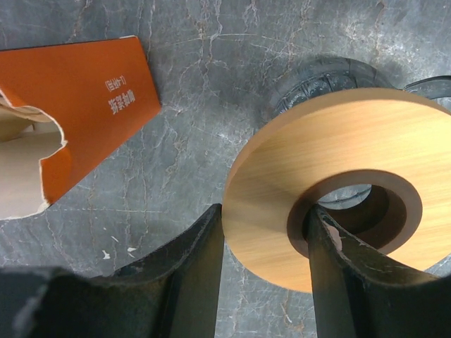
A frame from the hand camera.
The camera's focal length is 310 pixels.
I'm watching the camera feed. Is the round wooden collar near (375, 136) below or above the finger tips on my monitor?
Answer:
Above.
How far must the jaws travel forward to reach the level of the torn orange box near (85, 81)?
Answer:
3.0cm.
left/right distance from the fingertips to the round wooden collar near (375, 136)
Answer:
Right 4.0cm.
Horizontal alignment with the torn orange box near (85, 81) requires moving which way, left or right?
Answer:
Left.
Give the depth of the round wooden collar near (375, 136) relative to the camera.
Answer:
11.0cm.
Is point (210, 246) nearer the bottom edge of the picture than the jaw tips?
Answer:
Yes.
